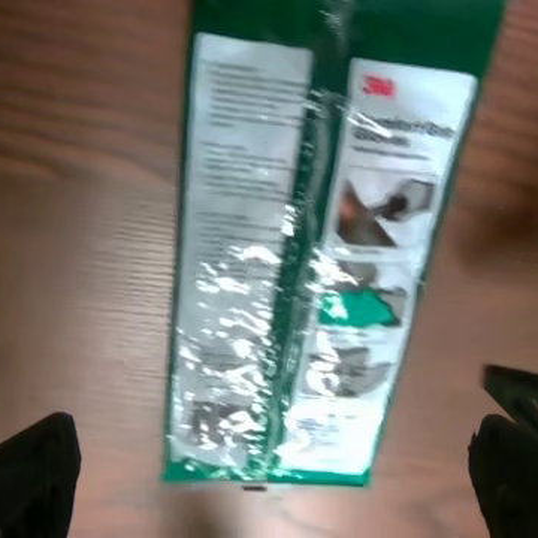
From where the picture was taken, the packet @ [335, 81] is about 0.220 m away.
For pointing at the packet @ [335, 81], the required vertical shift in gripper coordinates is up.
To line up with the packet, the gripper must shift right.
